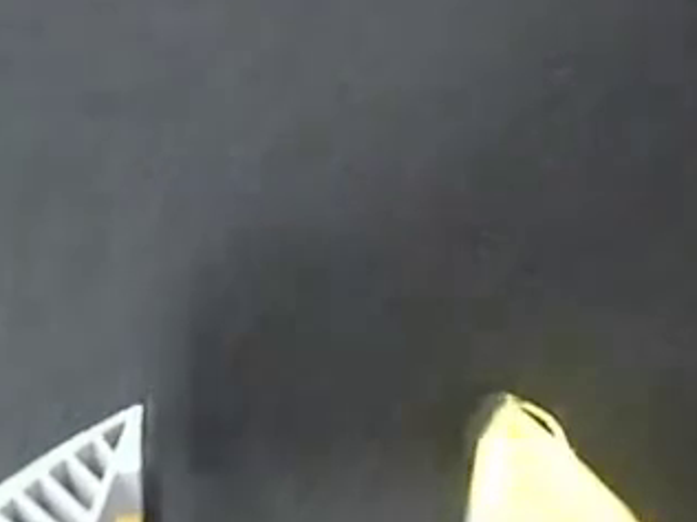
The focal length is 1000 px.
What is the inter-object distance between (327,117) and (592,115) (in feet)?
0.097

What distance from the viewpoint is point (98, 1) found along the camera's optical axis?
0.374 feet

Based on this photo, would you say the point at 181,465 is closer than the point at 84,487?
No

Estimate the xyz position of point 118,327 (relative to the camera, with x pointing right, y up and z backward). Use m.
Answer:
(-0.029, -0.008, -0.125)

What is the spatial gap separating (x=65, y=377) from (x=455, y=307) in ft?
0.165

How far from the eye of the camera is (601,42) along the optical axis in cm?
11.7

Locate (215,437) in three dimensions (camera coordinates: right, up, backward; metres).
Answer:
(-0.017, -0.023, -0.129)

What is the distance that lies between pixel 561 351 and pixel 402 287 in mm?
20

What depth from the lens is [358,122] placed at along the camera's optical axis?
4.67 inches

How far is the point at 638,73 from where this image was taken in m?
0.118

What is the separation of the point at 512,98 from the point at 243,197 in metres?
0.033

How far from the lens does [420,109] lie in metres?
0.118

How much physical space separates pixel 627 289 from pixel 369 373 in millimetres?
32

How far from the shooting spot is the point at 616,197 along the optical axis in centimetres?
12.1

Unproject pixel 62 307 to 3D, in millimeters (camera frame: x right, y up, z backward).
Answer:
(-36, -6, -124)

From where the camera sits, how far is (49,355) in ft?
0.411

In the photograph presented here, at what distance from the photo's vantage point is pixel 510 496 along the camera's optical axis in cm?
11.0

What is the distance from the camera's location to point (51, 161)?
11.9cm

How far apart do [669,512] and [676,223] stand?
0.037 m
